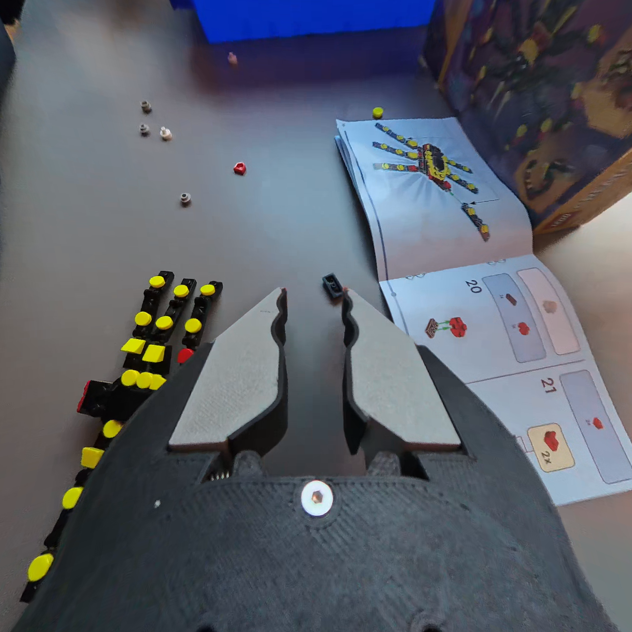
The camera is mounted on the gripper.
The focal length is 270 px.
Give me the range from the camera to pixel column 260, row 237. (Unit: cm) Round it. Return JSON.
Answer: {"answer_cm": 18}
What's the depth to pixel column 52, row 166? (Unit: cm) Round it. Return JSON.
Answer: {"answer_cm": 21}
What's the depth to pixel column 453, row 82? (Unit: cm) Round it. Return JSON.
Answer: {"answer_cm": 20}
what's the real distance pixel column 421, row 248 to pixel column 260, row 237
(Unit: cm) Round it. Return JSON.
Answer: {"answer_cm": 11}
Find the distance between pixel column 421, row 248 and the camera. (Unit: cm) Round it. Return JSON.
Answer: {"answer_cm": 17}
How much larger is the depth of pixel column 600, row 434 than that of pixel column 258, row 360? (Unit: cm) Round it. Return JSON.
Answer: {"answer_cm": 5}
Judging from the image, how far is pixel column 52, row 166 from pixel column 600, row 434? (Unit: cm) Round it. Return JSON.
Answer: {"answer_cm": 40}
